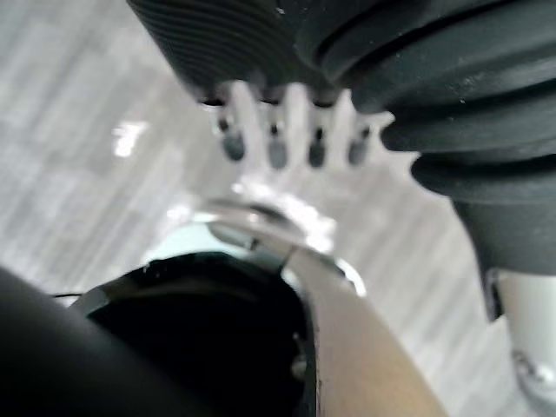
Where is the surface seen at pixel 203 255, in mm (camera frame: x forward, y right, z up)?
(132, -41, -20)

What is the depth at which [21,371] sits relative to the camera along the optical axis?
0.092 feet

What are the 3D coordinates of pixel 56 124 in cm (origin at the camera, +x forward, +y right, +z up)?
(50.3, -44.0, 17.8)

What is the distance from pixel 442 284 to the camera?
0.692 m

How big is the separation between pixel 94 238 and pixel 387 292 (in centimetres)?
67.9

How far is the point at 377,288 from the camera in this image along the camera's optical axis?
25.79 inches

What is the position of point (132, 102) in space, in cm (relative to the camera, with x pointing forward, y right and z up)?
(51.9, -30.2, 22.7)

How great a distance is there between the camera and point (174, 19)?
6.8cm

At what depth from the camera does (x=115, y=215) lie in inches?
21.39

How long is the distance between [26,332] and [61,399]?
0.090 ft

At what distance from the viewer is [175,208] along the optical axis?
558 mm

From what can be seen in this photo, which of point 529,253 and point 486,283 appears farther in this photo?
point 486,283

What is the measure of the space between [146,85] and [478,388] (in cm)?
119.8

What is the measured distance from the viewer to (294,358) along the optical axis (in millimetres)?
87

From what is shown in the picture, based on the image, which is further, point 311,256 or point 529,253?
point 311,256

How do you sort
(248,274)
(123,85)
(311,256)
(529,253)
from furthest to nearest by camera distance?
(123,85)
(311,256)
(248,274)
(529,253)

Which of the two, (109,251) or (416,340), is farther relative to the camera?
(416,340)

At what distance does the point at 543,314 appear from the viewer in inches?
2.73

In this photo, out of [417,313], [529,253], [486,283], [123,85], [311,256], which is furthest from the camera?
[417,313]

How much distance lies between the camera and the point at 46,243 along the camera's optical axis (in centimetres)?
53.0

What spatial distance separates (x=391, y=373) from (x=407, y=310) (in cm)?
71.5

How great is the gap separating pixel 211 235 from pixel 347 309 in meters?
0.090

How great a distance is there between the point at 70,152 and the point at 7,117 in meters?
0.124
